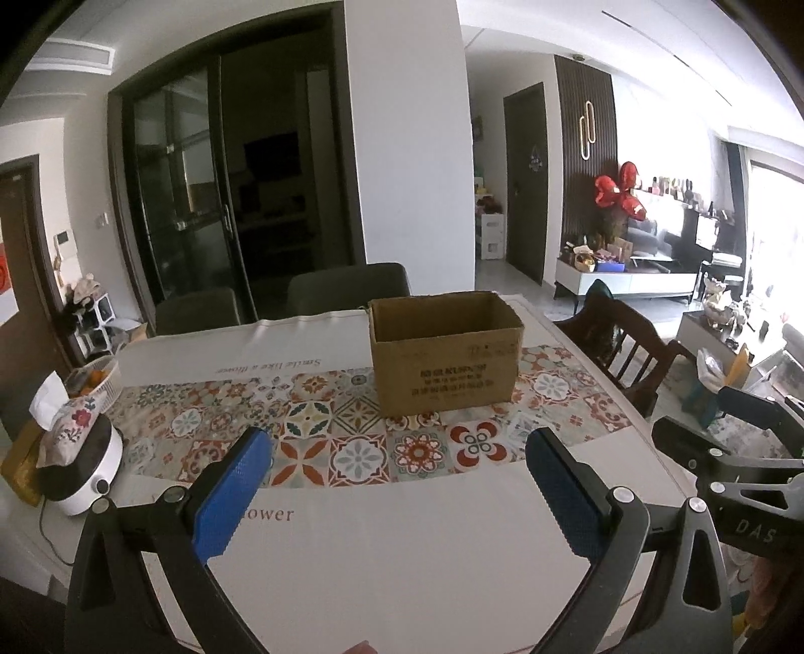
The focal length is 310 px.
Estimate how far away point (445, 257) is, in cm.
159.5
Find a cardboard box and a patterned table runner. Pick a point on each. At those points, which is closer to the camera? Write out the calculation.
Cardboard box: pixel (442, 352), depth ≈ 43.4 cm
Patterned table runner: pixel (325, 425), depth ≈ 49.1 cm
Comparison: 43.4 < 49.1
Closer to the camera: cardboard box
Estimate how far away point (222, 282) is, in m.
1.619
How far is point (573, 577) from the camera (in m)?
0.232
